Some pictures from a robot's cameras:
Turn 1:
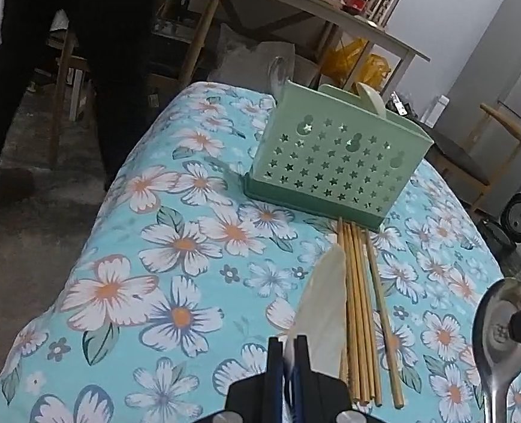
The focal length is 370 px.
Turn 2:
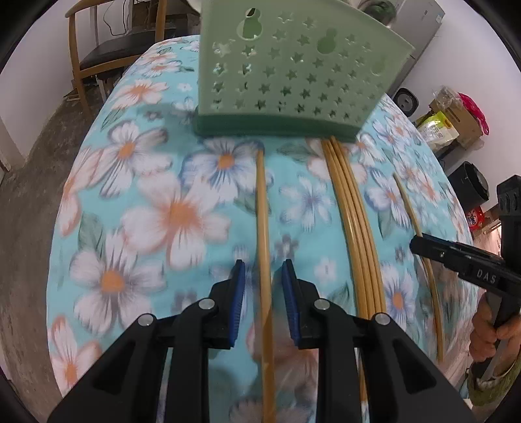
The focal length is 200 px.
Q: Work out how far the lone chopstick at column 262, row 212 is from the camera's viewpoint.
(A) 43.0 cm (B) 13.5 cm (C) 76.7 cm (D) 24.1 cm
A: (B) 13.5 cm
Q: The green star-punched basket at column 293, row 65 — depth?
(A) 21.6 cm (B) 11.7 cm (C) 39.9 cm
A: (B) 11.7 cm
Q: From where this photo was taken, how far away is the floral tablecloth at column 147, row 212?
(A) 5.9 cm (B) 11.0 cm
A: (B) 11.0 cm
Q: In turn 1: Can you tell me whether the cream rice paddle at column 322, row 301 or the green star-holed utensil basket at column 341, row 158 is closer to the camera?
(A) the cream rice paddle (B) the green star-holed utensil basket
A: (A) the cream rice paddle
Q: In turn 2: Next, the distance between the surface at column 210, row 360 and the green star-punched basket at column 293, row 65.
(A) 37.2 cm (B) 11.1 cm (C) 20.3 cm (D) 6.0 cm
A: (C) 20.3 cm
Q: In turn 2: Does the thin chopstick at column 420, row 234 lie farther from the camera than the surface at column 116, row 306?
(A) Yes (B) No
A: (A) Yes
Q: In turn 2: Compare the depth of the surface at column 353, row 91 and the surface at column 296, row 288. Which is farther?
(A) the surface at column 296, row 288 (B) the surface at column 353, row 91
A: (B) the surface at column 353, row 91
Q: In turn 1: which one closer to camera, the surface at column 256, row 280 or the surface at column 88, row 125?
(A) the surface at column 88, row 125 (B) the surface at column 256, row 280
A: (B) the surface at column 256, row 280
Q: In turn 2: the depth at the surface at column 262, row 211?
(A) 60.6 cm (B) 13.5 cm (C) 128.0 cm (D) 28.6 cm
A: (B) 13.5 cm
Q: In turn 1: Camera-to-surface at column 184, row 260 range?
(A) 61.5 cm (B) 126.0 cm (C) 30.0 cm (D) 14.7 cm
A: (C) 30.0 cm
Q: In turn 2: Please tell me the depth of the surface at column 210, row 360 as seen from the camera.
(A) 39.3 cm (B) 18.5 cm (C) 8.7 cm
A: (C) 8.7 cm
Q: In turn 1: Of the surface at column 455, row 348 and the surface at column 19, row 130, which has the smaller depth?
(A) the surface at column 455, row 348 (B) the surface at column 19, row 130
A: (A) the surface at column 455, row 348
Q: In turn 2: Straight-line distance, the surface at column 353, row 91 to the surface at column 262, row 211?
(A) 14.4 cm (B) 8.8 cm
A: (A) 14.4 cm
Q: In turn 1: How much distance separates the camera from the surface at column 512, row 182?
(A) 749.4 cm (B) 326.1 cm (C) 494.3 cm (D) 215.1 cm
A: (D) 215.1 cm
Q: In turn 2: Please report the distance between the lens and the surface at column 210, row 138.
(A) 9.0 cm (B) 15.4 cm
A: (B) 15.4 cm
